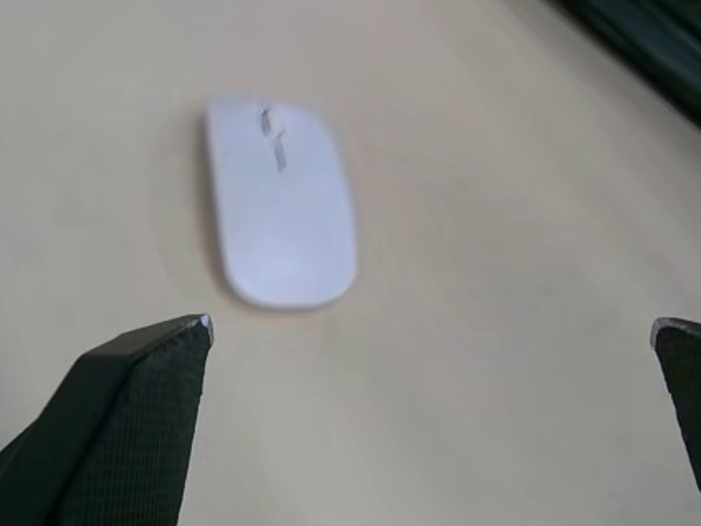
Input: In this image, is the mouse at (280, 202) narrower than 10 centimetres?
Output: Yep.
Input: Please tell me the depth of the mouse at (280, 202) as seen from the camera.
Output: Roughly 272 millimetres.
